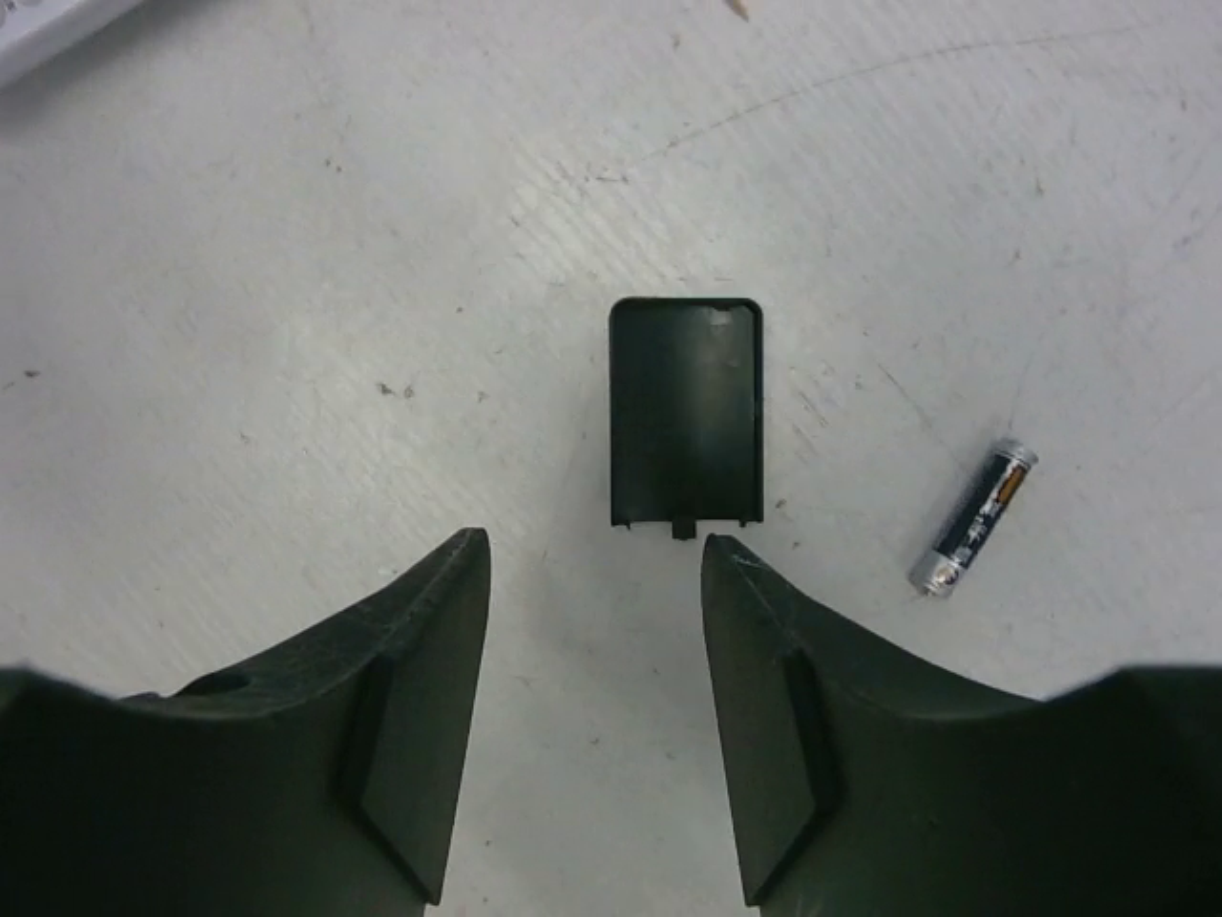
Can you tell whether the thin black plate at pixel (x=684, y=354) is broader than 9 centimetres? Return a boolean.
false

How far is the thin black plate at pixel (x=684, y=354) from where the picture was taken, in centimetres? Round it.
Its depth is about 19 centimetres.

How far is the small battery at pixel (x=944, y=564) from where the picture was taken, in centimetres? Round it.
It's about 18 centimetres away.

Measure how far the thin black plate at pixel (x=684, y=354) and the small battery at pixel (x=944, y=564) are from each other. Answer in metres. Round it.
That's roughly 0.08 metres.

